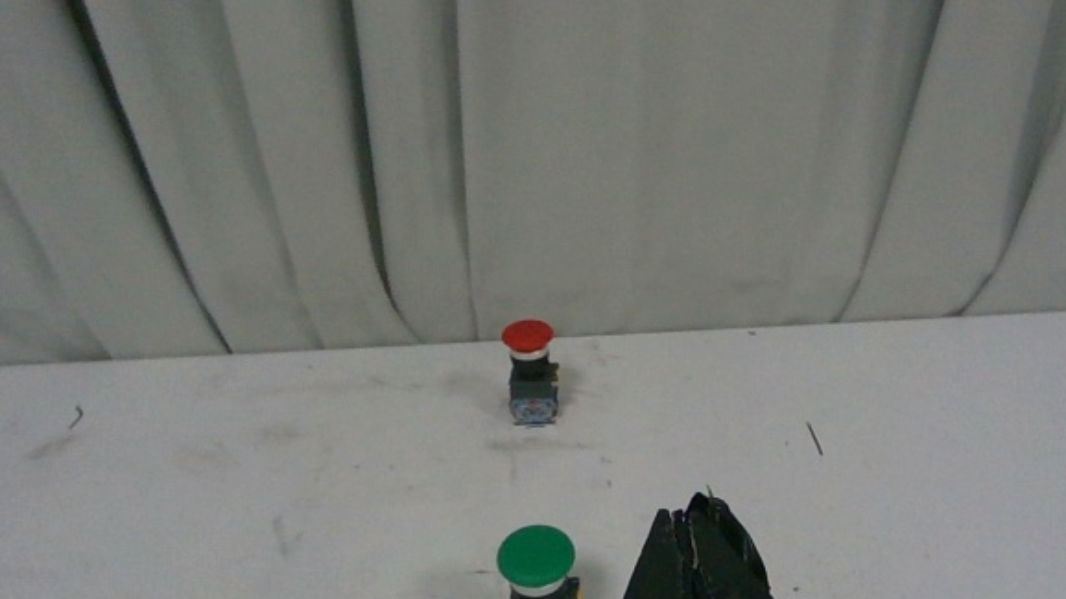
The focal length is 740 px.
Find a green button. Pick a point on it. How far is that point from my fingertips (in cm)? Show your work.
Where the fingertips would meet: at (649, 524), depth ≈ 10.0 cm
Green button: at (535, 557), depth ≈ 37.3 cm
Ahead = object depth - fingertip depth = 37.3 - 10.0 = 27.3 cm
Right of the fingertips ≈ -3.6 cm
Down from the fingertips ≈ 7.8 cm
Distance = √(ahead² + right² + down²) = √(27.3² + (-3.6)² + 7.8²) = 28.6 cm
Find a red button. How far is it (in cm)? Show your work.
Location: (526, 336)
Edge pixels: (502, 336), (552, 336)
Apparent size = 552 - 502 = 50 px
True size ≈ 3.8 cm
Distance from the camera = focal length · true size / apparent size = 740 · 3.8 / 50 = 56.2 cm
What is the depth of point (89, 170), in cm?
56.8
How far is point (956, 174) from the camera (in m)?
0.605
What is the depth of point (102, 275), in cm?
62.8
